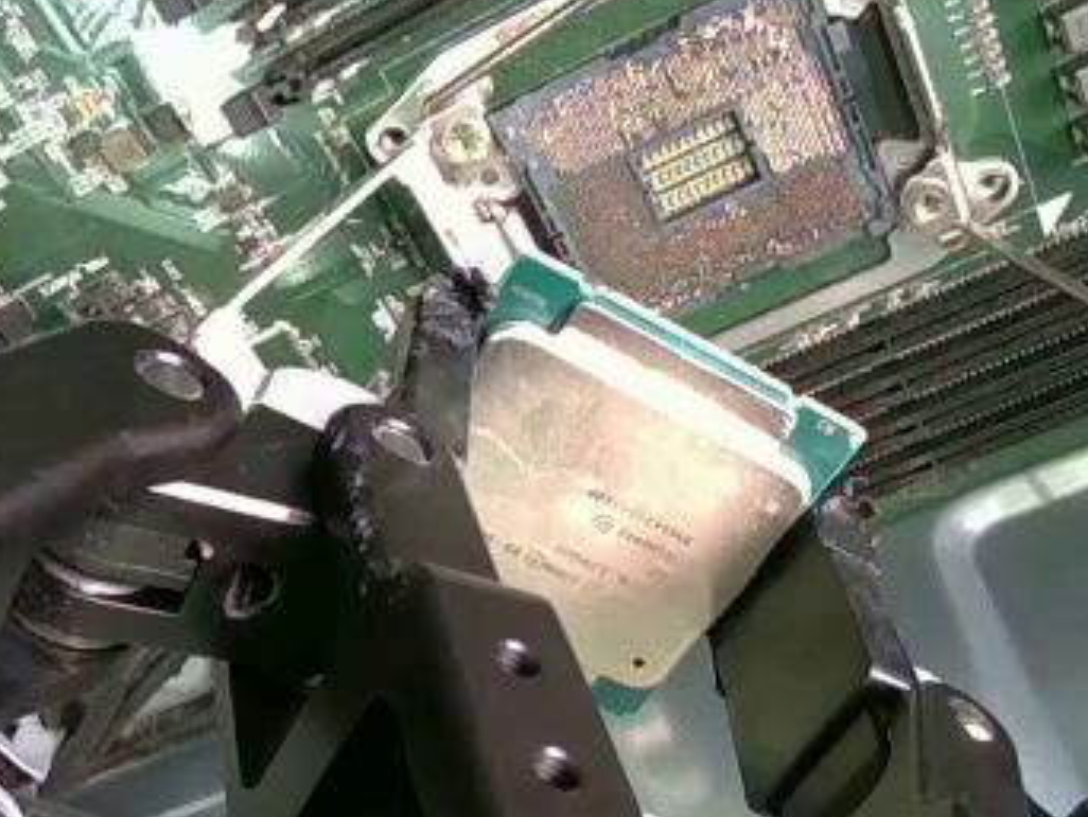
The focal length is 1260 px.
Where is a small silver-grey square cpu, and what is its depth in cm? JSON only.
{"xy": [644, 484], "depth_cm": 14.3}
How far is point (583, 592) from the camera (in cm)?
15.2
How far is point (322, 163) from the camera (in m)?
0.23
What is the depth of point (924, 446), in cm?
26.0
